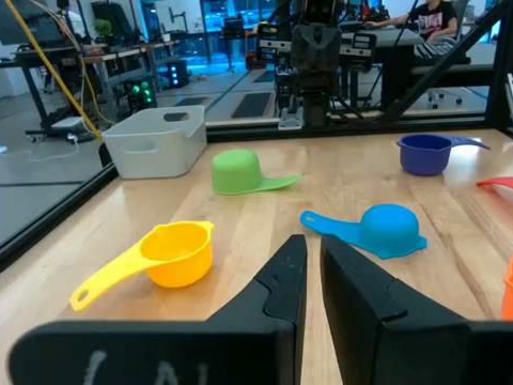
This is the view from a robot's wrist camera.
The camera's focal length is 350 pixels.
**Tell me how much farther the gripper must advance to line up with the handle located at <130, 263>. In centimetres, please.**
~18.0 centimetres.

**Determine the left-right offset of the handle located at <130, 263> from the fingertips. In centimetres, please.**
Left by 14.9 centimetres.

**I'd like to know the vertical offset, gripper frame, from my fingers' line to the handle located at <130, 263>. In centimetres, please.**
Down by 11.1 centimetres.

